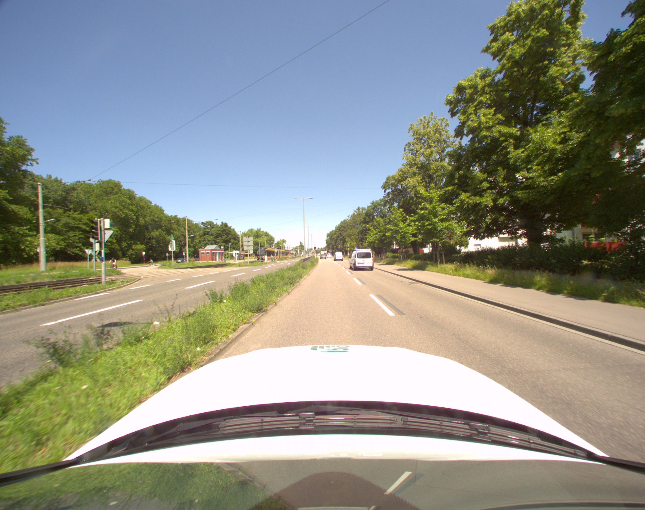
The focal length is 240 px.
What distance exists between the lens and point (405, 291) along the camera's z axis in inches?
376

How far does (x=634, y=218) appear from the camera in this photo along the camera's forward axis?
858 cm

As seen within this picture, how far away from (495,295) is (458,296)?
105cm

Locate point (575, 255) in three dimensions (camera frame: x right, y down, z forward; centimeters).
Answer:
(1135, 8, 1102)

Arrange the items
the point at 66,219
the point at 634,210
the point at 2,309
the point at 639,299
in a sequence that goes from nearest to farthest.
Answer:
the point at 639,299
the point at 2,309
the point at 634,210
the point at 66,219

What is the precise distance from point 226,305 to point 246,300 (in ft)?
2.36

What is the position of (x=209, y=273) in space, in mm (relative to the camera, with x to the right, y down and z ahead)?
(-10753, 1792, 22099)

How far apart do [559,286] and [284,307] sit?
8739 mm

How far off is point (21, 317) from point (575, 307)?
1498 cm

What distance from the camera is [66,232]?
51.1 meters

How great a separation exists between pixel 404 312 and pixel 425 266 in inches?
515

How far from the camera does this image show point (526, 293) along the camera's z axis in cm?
767

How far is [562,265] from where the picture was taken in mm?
11648

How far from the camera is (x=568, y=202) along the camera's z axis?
48.5 feet

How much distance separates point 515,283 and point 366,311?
7.01m

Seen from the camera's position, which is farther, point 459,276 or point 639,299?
point 459,276

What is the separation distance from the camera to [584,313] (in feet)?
17.4

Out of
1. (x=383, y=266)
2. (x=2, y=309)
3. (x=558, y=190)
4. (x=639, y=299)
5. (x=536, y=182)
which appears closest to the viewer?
(x=639, y=299)

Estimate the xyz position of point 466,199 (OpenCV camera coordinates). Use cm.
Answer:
(977, -377, 1688)

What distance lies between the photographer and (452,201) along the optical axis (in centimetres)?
2018

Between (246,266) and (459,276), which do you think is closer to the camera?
(459,276)

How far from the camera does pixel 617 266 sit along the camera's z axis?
936 cm

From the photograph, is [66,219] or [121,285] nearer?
[121,285]
